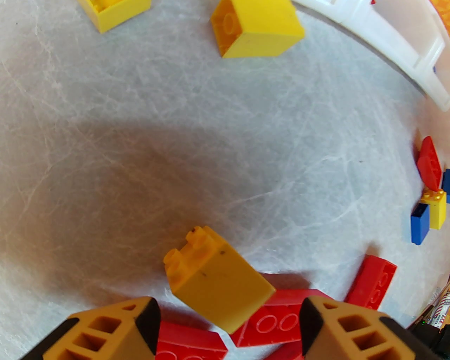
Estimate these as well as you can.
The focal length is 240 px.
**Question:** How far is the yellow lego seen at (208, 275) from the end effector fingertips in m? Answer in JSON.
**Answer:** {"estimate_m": 0.010}

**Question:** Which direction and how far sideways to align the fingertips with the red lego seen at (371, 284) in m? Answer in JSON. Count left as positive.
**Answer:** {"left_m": -0.127}

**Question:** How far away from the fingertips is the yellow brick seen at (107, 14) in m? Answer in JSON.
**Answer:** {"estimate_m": 0.142}

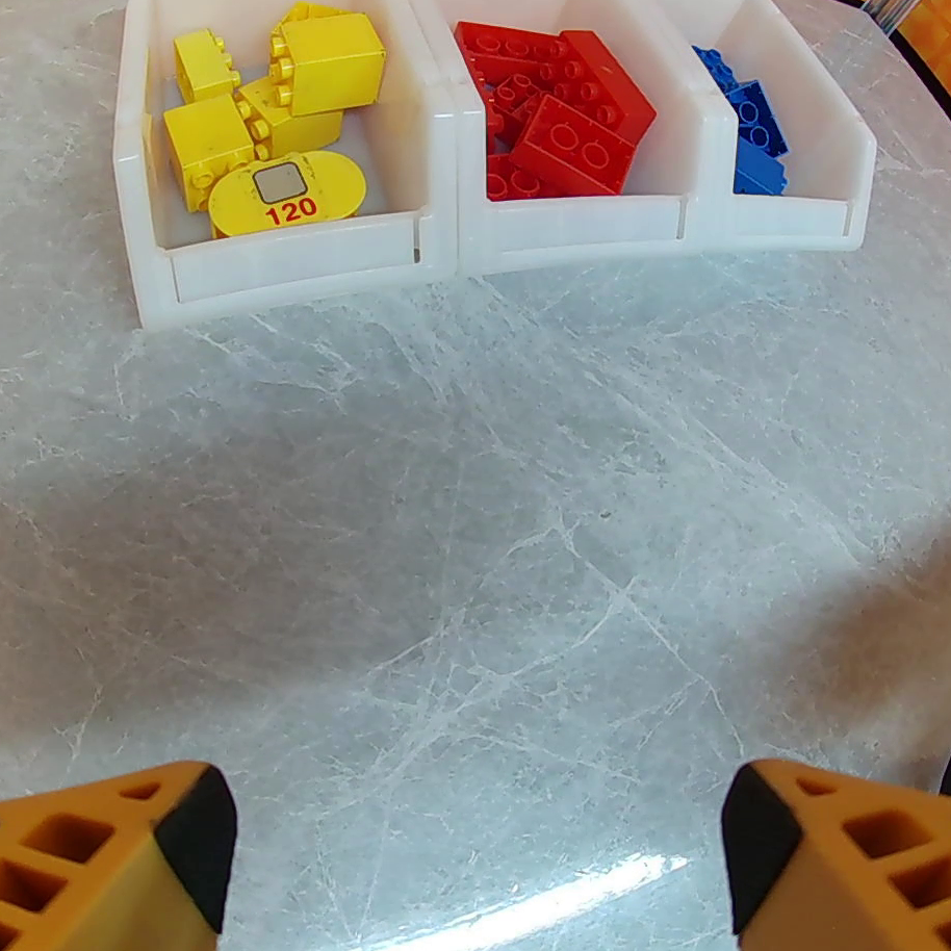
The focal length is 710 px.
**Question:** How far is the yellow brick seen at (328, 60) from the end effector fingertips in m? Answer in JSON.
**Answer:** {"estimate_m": 0.255}

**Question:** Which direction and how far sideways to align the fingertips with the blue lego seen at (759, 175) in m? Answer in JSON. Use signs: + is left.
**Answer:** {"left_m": -0.173}

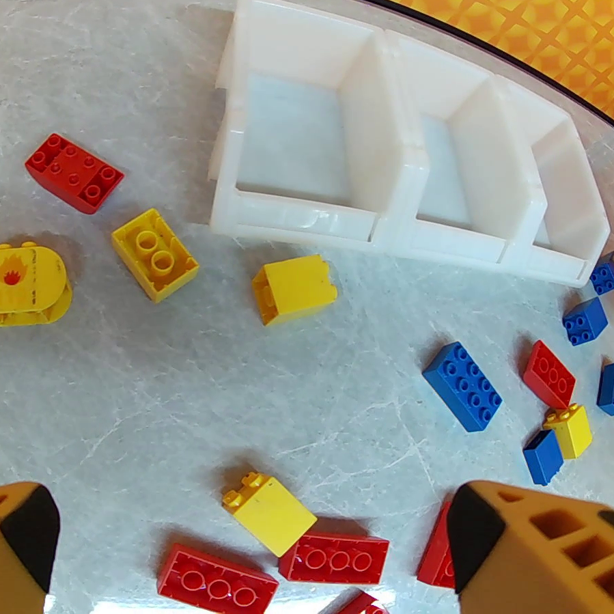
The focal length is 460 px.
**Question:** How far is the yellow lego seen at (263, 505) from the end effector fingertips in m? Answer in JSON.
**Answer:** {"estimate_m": 0.157}

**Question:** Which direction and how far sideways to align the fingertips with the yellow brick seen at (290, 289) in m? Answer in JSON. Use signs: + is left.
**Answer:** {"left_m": -0.042}

